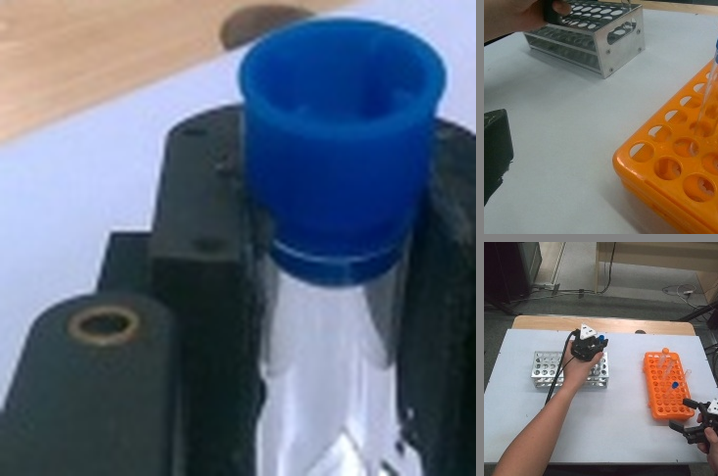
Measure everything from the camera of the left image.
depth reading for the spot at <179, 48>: 14 inches
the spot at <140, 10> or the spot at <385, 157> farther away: the spot at <140, 10>
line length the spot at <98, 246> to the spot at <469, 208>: 7 inches
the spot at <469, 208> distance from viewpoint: 3 inches
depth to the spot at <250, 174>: 4 inches
